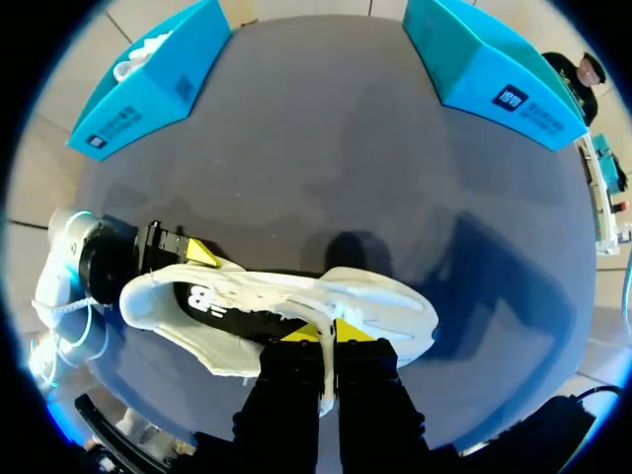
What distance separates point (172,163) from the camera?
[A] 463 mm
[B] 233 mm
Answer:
B
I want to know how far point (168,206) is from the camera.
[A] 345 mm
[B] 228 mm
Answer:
B
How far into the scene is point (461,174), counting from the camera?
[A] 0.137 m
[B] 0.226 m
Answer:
B
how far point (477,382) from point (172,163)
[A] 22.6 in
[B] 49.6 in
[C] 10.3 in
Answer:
A
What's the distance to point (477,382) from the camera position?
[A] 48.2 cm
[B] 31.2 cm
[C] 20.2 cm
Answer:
C
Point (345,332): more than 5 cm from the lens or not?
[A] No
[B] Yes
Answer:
B
